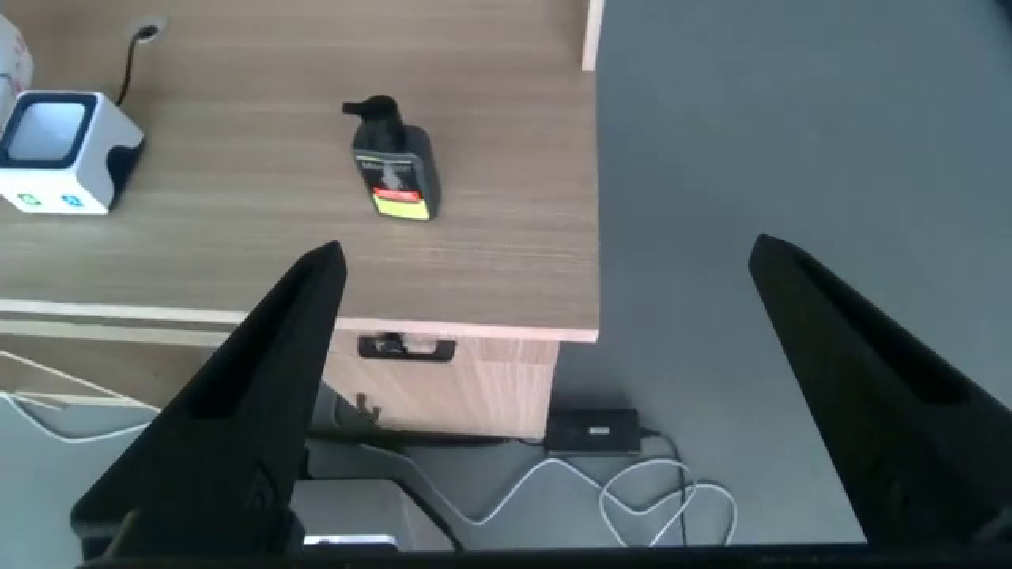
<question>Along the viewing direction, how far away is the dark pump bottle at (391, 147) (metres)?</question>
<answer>Maybe 0.432 m.</answer>
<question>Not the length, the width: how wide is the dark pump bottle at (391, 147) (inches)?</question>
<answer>roughly 2.6 in</answer>
